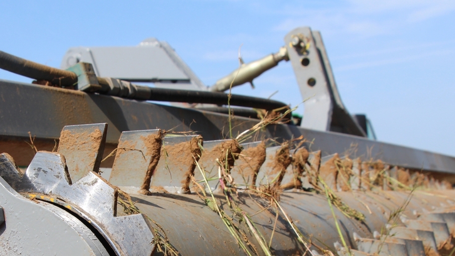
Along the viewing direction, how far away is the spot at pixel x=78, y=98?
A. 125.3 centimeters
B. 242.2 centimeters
A.
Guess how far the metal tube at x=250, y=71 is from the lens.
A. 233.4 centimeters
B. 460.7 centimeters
A.
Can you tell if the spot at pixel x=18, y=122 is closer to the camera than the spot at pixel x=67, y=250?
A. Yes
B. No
B.
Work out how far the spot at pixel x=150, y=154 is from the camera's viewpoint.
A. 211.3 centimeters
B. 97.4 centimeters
B.
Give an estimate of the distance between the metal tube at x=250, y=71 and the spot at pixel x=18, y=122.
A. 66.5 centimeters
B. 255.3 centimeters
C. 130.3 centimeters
C.
